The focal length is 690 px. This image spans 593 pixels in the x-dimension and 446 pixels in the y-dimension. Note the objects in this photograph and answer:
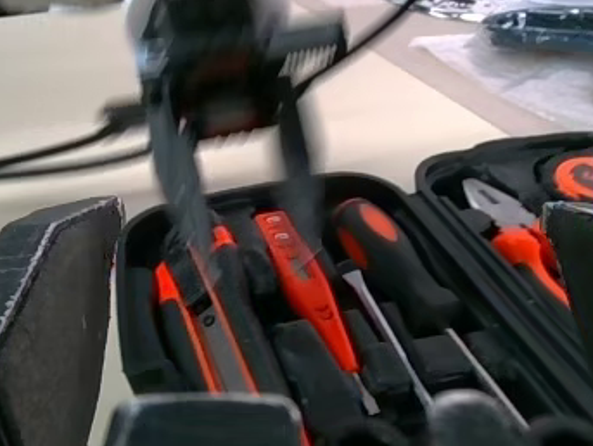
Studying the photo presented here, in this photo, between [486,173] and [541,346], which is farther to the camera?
[486,173]

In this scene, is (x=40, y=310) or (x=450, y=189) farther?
(x=450, y=189)

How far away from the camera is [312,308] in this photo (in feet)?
0.88

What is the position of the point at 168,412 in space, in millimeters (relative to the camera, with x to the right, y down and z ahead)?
(-9, 14, 52)

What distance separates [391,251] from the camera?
297 millimetres

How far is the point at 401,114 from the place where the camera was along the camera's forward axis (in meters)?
0.47

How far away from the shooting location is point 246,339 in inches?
9.93

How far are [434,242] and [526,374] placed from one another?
0.08 meters

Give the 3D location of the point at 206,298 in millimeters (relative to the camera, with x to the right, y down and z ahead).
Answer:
(-35, 29, 270)

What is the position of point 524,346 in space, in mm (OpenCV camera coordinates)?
(83, 44, 251)

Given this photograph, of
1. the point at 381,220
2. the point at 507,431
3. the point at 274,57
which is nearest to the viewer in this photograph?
the point at 507,431

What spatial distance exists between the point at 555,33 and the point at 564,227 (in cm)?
49.9

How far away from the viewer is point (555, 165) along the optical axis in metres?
0.36

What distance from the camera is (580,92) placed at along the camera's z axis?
0.50 m

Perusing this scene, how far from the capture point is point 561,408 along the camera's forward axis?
9.08 inches

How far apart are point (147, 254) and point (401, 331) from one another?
4.46 inches

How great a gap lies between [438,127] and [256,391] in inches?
10.84

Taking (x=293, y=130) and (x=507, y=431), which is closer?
(x=507, y=431)

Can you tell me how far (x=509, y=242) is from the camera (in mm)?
301

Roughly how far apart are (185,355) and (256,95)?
101 mm

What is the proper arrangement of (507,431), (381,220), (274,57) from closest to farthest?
(507,431), (274,57), (381,220)

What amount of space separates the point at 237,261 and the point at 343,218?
5.6 cm

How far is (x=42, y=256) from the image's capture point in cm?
7.2
